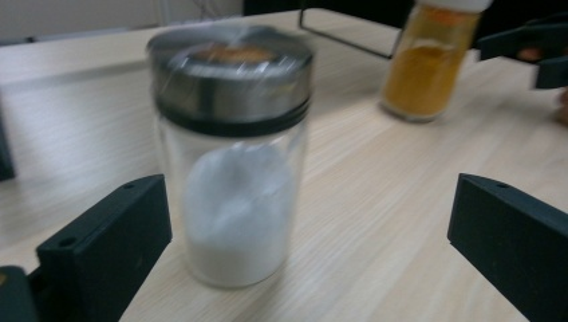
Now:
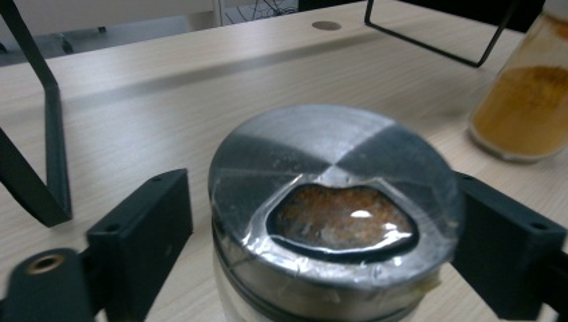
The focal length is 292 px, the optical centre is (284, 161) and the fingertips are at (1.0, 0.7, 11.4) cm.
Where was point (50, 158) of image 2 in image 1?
out of view
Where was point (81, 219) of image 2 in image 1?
[24, 177]
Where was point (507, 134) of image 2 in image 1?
[406, 99]
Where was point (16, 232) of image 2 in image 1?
out of view
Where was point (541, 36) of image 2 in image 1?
[420, 22]
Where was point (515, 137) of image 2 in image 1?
[413, 99]
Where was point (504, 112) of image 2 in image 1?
[402, 81]
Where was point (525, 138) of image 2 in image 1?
[420, 99]
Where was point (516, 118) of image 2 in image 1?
[410, 85]
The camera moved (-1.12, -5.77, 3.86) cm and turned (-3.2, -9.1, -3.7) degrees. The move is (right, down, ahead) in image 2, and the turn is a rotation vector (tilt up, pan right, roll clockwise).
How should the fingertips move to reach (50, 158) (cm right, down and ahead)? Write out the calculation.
Match in image 1: out of view, so can't triangulate
Depth ≈ 26.0 cm
Right of the camera ≈ -21.1 cm
Down from the camera ≈ -0.2 cm
From the fingertips = (right, down, depth) − fingertips = (-21.1, -0.2, 26.0) − (1.0, 0.7, 11.4) = (-22.1, -0.9, 14.6) cm
Between the fingers? no
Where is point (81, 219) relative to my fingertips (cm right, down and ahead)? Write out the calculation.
Match in image 1: (24, 177)
Lens distortion: small
Without the rotation = (24, 177) rotated by (3.2, 9.1, 3.7) degrees = (97, 146)
Shift in y = 146 − 219 = -73 px
Pixels from centre = 146 − 161 = -15 px
Depth = (focal length × move down − pixels from centre × move ahead) / shift = (292 × (-5.77) − (-15) × 3.86) / (-73) = (-1684.84 − (-57.9)) / (-73) = -1626.94 / (-73) = 22.3 cm
Right of the camera ≈ -15.7 cm
Down from the camera ≈ 4.4 cm
From the fingertips = (right, down, depth) − fingertips = (-15.7, 4.4, 22.3) − (1.0, 0.7, 11.4) = (-16.7, 3.7, 10.9) cm
Between the fingers? no
